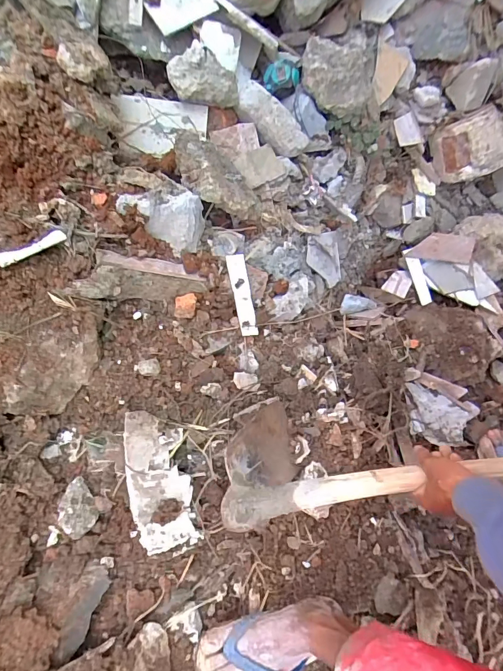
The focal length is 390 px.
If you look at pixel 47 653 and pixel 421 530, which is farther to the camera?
pixel 421 530

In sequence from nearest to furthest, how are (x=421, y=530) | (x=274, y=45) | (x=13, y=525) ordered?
(x=13, y=525) → (x=421, y=530) → (x=274, y=45)

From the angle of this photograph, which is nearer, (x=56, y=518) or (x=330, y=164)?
(x=56, y=518)

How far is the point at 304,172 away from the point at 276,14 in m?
0.484

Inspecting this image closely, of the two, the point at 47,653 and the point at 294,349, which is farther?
the point at 294,349

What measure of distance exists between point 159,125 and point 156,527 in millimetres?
882

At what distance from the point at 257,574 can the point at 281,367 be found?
413mm

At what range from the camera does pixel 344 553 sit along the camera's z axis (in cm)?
73.8

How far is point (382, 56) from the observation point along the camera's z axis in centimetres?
111.7

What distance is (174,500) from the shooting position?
73.1 cm

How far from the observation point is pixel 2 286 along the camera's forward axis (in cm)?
67.5

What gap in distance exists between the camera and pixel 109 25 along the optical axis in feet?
3.156

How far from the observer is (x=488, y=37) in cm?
115.0

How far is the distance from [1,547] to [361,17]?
1.505m

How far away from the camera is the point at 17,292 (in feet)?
2.202

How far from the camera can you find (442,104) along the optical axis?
1.178m

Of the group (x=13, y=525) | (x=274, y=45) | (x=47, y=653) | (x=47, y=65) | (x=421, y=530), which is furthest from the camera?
(x=274, y=45)

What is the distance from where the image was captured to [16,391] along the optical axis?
2.154 feet

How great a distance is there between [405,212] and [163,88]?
0.777 metres

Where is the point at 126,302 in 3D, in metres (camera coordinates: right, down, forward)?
(-0.259, -0.067, 0.804)

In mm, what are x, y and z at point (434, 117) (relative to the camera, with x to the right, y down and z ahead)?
(549, -654, 1163)

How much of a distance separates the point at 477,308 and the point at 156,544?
1.059 m

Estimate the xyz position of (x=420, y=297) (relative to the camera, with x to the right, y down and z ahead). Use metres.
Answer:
(0.550, -0.124, 1.259)
